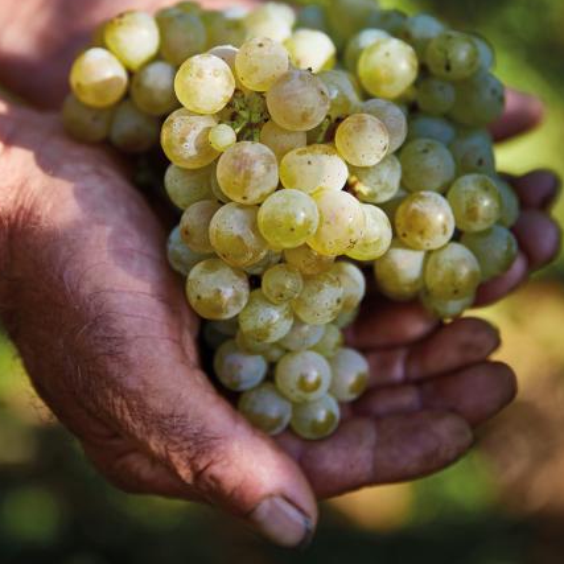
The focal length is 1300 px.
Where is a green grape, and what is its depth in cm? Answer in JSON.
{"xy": [313, 169], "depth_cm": 29.4}
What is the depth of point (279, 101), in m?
0.293
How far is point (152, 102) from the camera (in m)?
0.332
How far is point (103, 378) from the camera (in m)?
0.295
